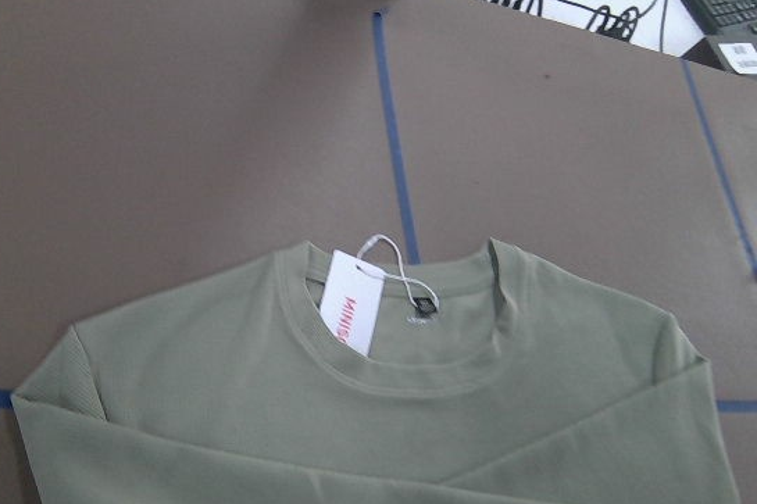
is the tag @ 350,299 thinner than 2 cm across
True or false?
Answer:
False.
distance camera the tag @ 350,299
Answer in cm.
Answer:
45.0
